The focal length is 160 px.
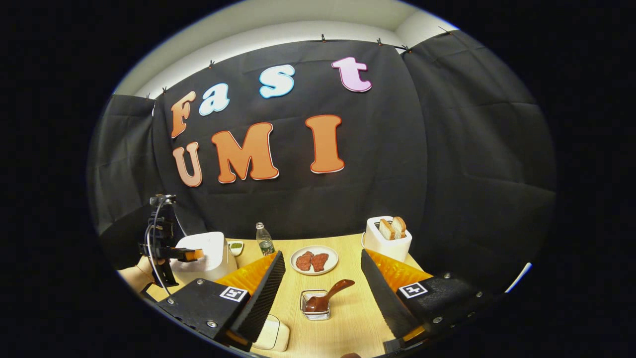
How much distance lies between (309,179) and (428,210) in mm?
643

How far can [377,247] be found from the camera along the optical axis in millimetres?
436

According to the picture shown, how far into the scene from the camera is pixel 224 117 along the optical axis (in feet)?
2.153

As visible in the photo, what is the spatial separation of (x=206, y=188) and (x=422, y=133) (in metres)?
1.232

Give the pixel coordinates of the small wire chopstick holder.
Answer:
[314, 315]

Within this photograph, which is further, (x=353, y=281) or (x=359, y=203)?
(x=359, y=203)

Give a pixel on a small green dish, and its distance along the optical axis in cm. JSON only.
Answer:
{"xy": [236, 245], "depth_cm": 69.1}

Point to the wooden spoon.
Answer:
(330, 293)

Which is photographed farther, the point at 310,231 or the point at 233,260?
the point at 310,231

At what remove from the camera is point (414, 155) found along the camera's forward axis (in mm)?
682

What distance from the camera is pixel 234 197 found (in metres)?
0.758

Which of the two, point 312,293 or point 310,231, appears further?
point 310,231

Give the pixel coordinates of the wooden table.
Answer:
(348, 327)

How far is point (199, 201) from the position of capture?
0.776m

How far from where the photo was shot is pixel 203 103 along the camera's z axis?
2.062 feet

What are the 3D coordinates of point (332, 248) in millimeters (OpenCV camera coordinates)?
(56, 330, 648)

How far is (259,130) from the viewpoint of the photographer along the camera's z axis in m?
0.673

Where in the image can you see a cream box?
(272, 334)

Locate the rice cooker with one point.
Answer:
(206,253)

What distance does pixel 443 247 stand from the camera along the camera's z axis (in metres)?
0.541

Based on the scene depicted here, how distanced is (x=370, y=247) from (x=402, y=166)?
455 mm

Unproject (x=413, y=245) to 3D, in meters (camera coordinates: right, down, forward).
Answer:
(0.564, 0.431, 0.763)

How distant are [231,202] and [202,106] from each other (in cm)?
67.0
